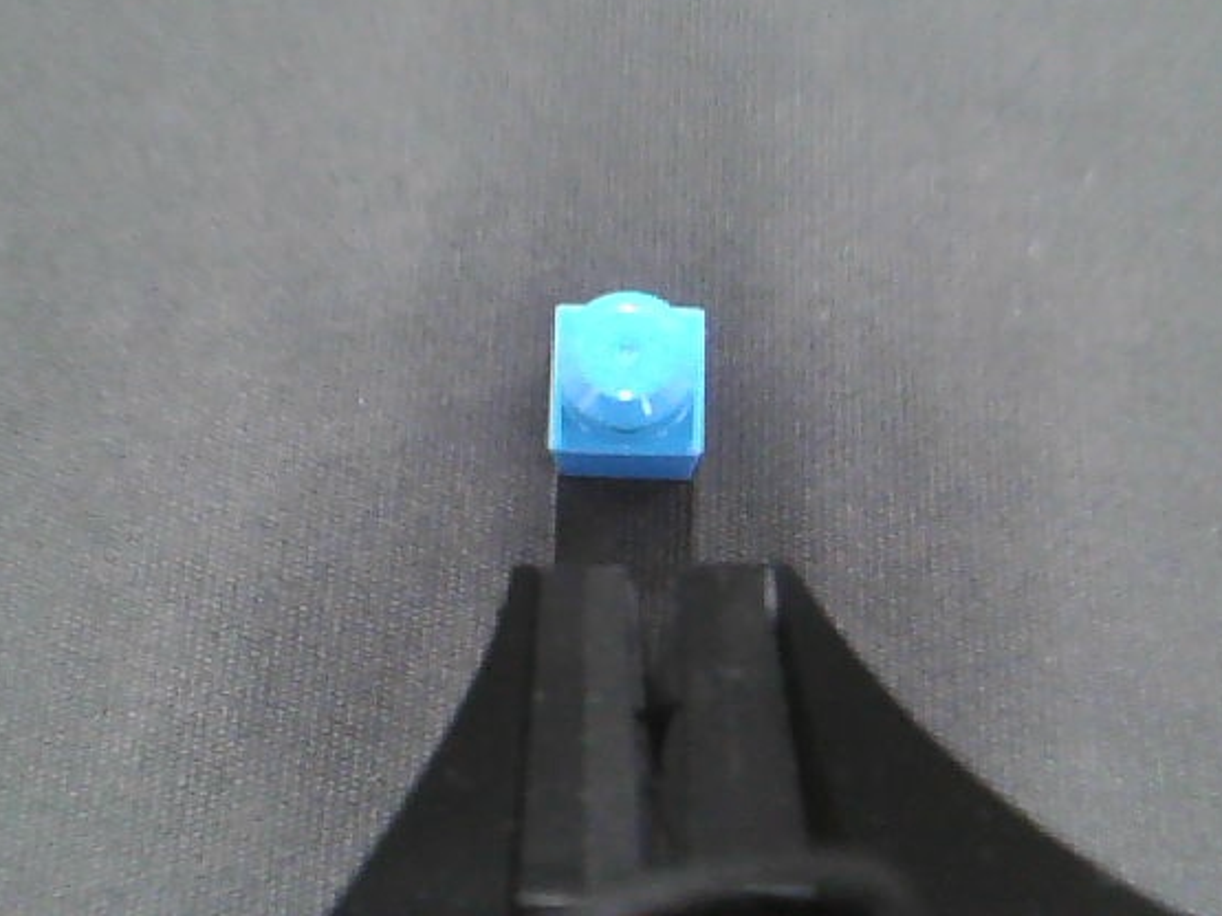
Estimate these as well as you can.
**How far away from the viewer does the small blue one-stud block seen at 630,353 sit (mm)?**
approximately 221 mm

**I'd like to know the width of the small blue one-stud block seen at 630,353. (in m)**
approximately 0.031 m

